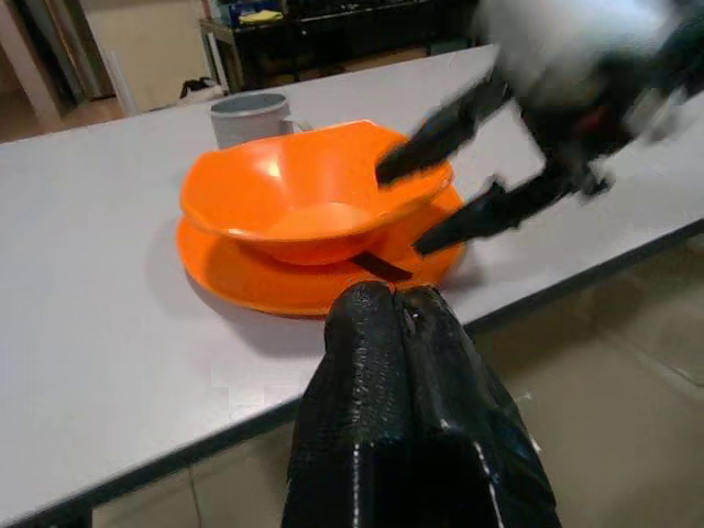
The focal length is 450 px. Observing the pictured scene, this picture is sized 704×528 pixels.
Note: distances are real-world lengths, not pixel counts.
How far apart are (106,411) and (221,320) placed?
0.265ft

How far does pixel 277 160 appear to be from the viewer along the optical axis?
1.260 ft

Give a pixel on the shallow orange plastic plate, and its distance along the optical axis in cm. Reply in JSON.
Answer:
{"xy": [254, 276], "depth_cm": 31.2}

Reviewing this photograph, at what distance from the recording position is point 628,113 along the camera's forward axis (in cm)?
18.0

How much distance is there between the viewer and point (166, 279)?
330mm

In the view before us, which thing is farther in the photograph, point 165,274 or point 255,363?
point 165,274

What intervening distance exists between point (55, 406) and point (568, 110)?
0.299 metres

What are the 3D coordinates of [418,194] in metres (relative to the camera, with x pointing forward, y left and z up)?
(0.343, -0.049, 0.056)

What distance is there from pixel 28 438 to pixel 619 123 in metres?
0.320

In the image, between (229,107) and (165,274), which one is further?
(229,107)

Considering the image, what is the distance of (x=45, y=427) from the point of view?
236mm

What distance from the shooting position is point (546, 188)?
232 millimetres

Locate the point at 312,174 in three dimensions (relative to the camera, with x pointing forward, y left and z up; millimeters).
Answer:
(390, 36, 81)

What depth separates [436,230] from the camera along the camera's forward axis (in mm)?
262

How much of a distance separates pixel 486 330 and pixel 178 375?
0.188 m

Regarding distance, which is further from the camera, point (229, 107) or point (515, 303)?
point (229, 107)

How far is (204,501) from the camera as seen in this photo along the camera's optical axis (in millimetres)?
836

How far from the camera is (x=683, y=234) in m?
0.343

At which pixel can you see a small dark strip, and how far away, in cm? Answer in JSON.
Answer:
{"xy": [382, 265], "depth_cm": 30.7}
